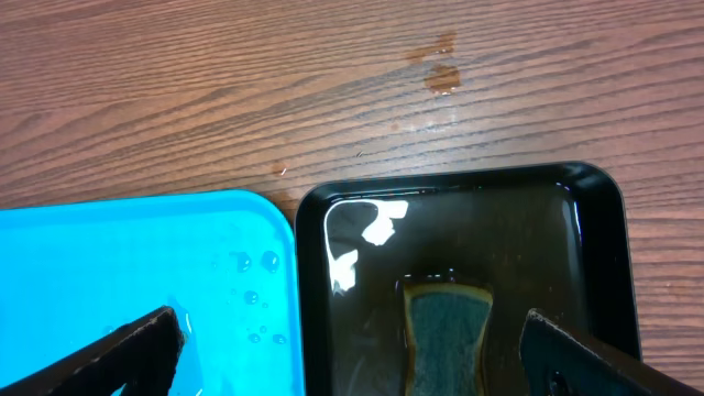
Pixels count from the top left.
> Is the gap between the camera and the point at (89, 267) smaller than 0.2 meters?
no
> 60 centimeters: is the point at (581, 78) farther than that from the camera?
no
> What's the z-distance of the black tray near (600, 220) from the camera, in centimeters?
21.2 centimeters
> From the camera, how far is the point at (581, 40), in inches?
9.8 inches
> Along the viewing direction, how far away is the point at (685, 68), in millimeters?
236 millimeters
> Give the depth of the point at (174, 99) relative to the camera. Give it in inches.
11.7 inches
